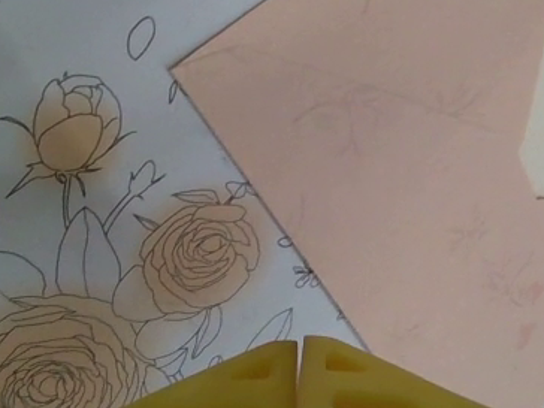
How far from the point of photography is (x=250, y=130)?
123 mm

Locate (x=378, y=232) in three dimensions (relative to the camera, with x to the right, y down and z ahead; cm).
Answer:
(2.7, 0.7, 14.6)

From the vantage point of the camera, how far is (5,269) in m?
0.12

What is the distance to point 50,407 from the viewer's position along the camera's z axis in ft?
0.43

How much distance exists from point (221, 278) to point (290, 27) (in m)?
0.06

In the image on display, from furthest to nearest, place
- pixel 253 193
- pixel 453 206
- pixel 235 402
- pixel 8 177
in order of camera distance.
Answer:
pixel 453 206 > pixel 253 193 > pixel 8 177 > pixel 235 402

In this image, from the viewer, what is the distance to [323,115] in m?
0.13

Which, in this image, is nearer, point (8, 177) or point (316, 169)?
point (8, 177)

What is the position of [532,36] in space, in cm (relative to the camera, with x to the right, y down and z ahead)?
(6.6, -4.2, 14.2)

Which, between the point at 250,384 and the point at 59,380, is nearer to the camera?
the point at 250,384

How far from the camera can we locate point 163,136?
11.7 cm

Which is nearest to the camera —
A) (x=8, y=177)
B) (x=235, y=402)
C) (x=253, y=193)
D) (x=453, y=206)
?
(x=235, y=402)

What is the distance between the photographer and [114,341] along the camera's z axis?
130mm

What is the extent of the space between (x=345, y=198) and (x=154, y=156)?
0.154ft

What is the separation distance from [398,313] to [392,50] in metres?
0.07

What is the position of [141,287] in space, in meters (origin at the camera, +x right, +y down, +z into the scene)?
(-0.028, 0.018, 0.128)

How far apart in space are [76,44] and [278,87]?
4.1 centimetres

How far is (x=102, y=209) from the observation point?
11.8 cm

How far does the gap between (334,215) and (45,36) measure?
7.4 centimetres

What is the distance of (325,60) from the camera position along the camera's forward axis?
12.3cm

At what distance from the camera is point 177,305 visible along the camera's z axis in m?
0.13

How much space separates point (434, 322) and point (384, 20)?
86 mm

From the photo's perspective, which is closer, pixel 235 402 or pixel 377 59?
pixel 235 402
